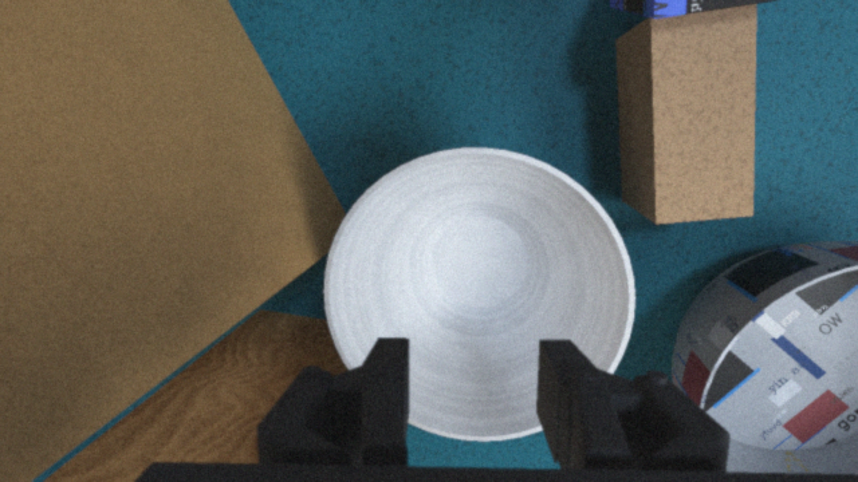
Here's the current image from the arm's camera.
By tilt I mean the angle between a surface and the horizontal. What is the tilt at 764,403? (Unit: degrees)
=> About 0 deg.
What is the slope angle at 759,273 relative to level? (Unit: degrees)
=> About 85 deg.
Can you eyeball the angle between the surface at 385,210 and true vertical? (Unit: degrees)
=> About 28 deg.
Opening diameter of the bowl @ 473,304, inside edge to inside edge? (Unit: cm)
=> About 14.4 cm.
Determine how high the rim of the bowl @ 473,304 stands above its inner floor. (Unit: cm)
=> About 7.4 cm.
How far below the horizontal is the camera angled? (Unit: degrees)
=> About 75 deg.
